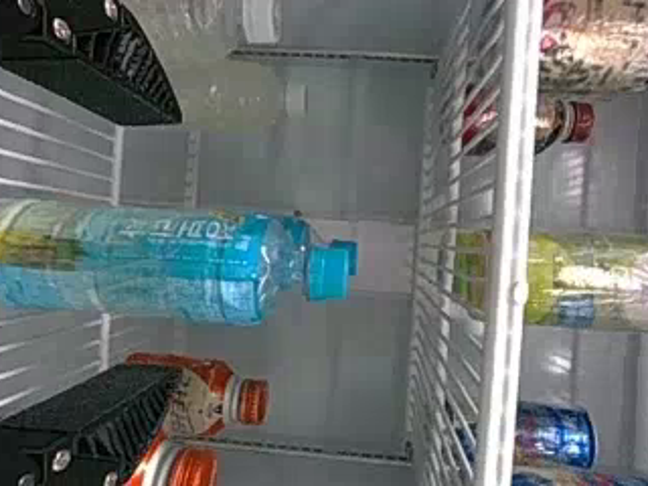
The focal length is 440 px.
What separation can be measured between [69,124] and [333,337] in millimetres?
354

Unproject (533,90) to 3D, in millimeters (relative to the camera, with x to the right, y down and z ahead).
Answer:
(91, -66, 185)

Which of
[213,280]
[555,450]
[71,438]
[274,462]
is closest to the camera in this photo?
[71,438]

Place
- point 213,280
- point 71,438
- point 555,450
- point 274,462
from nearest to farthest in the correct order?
point 71,438
point 213,280
point 555,450
point 274,462

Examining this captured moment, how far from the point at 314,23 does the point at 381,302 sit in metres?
0.32

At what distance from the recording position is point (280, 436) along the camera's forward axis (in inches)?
21.08

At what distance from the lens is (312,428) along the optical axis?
537mm

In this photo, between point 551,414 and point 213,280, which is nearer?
point 213,280

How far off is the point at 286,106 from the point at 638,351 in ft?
1.62

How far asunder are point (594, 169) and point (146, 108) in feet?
1.72

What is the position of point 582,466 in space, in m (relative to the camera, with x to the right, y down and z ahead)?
(0.210, 0.183, 0.348)

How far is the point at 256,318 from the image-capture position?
0.791 feet

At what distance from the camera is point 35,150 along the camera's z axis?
11.76 inches

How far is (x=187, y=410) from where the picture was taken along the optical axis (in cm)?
37.5

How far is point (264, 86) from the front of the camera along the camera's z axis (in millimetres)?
379

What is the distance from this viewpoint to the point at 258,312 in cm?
24.0

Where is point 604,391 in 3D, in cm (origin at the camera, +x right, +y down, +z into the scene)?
(33.7, 17.9, 51.2)

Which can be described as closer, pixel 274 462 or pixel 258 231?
pixel 258 231

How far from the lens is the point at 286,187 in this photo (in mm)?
544

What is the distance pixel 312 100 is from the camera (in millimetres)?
538

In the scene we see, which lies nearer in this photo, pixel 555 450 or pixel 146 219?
pixel 146 219

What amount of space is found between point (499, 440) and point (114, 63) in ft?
0.68

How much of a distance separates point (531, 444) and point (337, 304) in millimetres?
258
